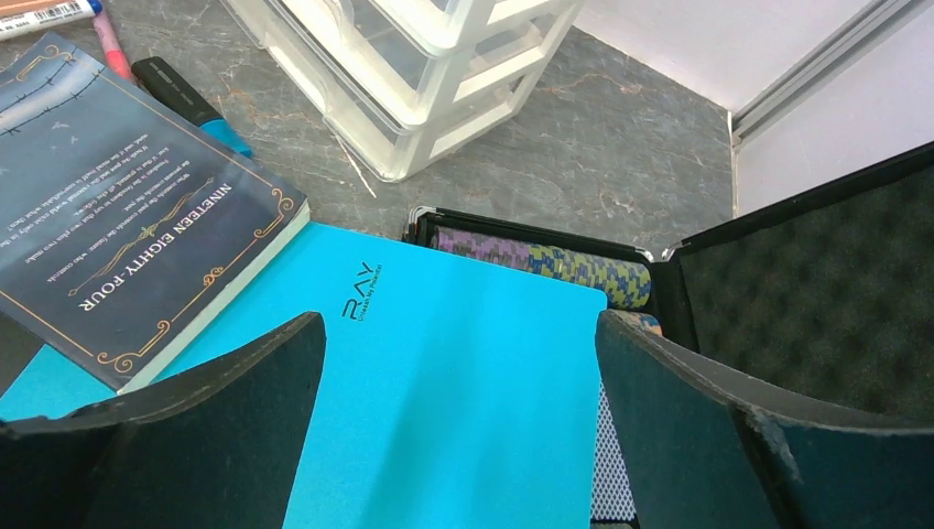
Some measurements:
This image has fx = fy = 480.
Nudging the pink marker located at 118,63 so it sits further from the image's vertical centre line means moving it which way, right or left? left
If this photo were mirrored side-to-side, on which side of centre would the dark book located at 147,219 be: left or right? right
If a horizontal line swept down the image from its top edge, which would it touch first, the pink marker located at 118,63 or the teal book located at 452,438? the pink marker
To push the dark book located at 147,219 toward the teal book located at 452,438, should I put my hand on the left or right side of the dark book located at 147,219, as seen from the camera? left
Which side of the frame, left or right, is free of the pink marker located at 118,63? right
